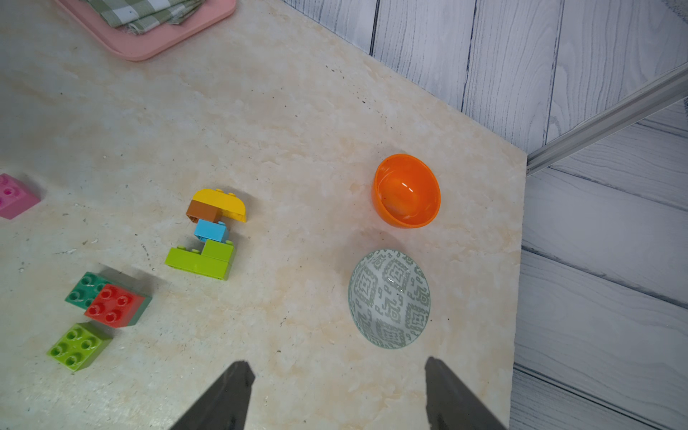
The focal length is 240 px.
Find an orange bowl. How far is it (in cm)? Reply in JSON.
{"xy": [407, 199], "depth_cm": 38.9}
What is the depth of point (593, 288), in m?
0.388
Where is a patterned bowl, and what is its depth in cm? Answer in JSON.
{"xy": [388, 284], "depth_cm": 35.1}
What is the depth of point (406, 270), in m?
0.334
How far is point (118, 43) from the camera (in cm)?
34.2
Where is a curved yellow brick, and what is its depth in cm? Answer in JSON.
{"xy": [213, 197], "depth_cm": 30.0}
